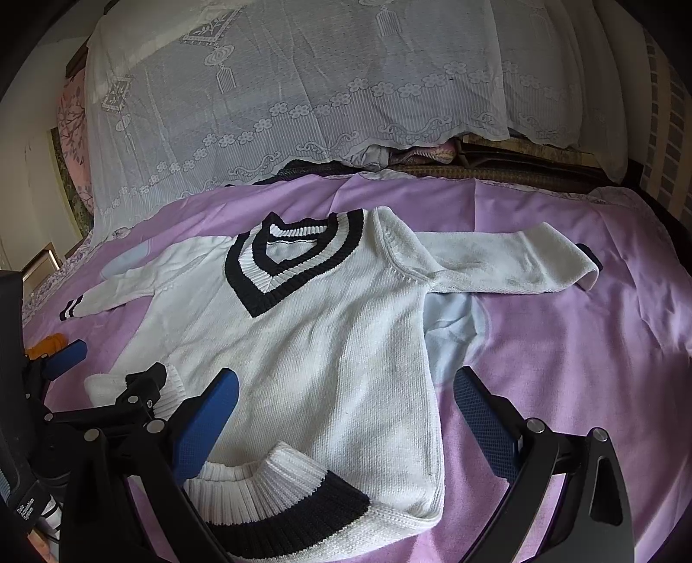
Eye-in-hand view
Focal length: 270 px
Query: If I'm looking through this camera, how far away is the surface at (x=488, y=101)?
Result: 39.6 centimeters.
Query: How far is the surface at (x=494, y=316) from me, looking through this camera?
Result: 22.5 centimeters.
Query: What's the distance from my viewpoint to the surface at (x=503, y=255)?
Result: 28.6 centimeters.
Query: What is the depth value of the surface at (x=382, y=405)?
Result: 17.0 centimeters.
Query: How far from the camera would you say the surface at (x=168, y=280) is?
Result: 32.2 centimeters.
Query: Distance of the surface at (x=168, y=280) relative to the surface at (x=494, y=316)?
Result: 41.1 centimeters.
